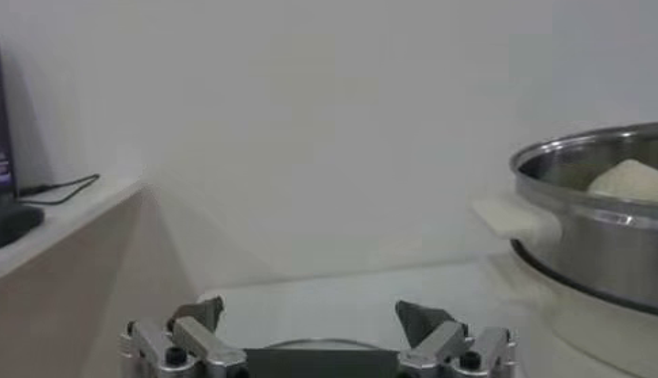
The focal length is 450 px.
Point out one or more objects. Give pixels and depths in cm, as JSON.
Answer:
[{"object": "steamer wall", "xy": [631, 239], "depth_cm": 29.2}]

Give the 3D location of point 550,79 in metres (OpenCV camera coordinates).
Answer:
(0.310, -0.154, 0.654)

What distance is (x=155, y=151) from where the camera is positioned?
0.696 m

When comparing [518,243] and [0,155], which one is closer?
[518,243]

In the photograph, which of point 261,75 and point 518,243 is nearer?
point 518,243

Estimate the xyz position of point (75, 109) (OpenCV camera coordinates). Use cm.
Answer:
(-40.7, -12.8, 68.4)

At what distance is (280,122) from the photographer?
68.1 centimetres

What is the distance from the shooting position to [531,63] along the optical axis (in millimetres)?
650

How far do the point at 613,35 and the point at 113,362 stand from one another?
0.959 meters

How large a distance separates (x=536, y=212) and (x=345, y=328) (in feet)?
1.039

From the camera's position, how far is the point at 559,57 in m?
0.647

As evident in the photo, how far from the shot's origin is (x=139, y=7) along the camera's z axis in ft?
2.116

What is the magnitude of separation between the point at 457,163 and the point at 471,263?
15.8 cm

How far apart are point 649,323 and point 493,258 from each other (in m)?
0.143

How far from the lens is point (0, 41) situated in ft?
2.175

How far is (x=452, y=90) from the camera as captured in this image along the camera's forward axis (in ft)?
2.171

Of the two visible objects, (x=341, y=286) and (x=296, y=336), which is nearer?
(x=296, y=336)

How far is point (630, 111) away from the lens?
26.03 inches
